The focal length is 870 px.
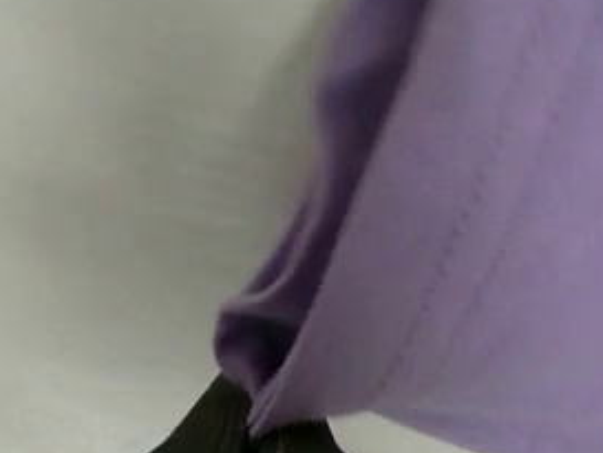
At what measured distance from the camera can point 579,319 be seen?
0.150 metres

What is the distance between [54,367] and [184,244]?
45 mm

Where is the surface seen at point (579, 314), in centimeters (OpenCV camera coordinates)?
(4.8, 1.5, 14.9)

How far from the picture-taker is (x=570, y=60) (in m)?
0.126

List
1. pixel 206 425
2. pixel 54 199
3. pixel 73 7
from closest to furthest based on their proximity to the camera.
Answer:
pixel 206 425 → pixel 73 7 → pixel 54 199

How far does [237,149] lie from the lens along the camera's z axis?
0.143 meters

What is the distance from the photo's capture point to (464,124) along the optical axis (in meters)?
0.133

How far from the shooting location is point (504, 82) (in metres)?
0.128

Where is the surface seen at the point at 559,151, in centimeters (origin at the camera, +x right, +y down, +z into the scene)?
(3.9, -1.1, 13.3)

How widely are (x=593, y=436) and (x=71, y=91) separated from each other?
11.5 cm

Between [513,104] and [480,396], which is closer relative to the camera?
[513,104]

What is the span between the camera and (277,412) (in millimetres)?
118

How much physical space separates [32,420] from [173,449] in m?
0.095

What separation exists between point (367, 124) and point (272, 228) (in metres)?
0.028

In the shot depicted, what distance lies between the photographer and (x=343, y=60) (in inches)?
5.10

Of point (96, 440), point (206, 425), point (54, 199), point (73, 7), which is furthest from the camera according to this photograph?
point (96, 440)

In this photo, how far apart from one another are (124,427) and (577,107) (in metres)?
0.114

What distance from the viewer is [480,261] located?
145 millimetres

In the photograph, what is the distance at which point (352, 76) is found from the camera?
0.427ft

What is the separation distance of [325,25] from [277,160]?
0.080ft

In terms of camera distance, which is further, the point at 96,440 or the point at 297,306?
the point at 96,440

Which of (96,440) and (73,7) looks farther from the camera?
(96,440)

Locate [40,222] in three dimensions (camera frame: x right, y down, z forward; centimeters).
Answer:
(-4.7, -0.1, 15.6)
